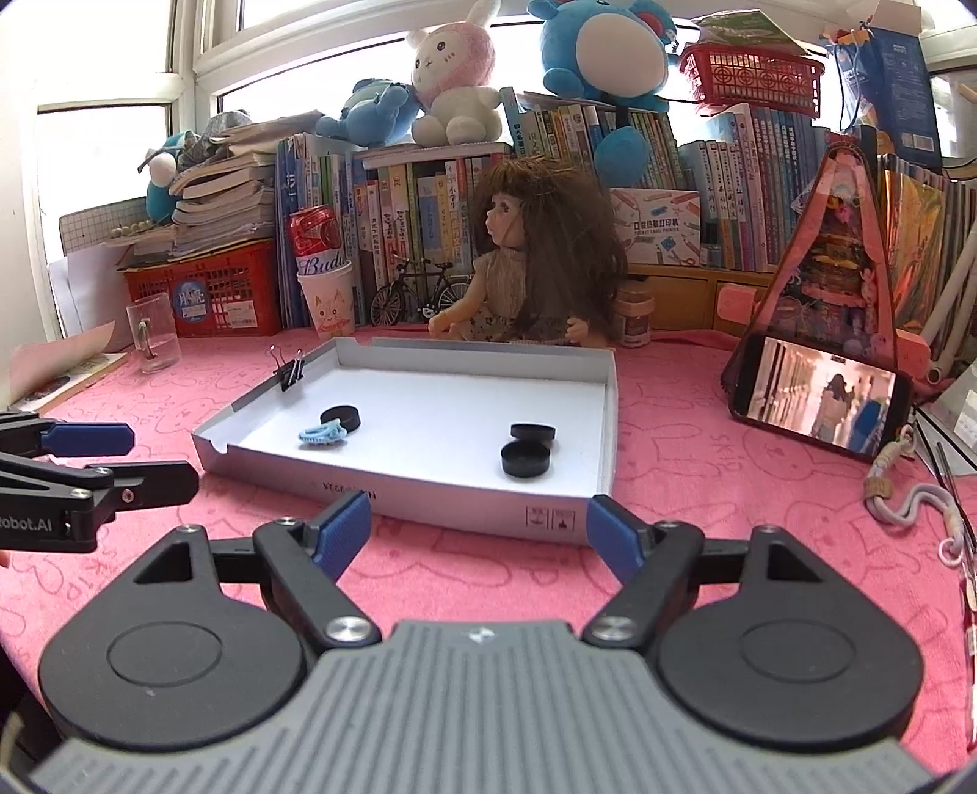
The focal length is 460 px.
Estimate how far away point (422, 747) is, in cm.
3.5
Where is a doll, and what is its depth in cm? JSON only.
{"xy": [548, 276], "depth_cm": 46.0}
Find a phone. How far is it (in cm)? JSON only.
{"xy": [822, 398], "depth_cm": 30.2}
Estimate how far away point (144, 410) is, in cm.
41.9
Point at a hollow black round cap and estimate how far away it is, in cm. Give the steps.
Location: (524, 458)
Opposite edges: (501, 458), (549, 458)
Apparent span = 549 - 501 = 48 px
Physical span ≈ 3.2 cm
Distance from the camera = focal length * physical span / apparent span = 460 * 3.2 / 48 = 30.7 cm
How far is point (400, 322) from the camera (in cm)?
63.2
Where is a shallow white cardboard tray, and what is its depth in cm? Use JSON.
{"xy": [439, 406], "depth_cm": 40.2}
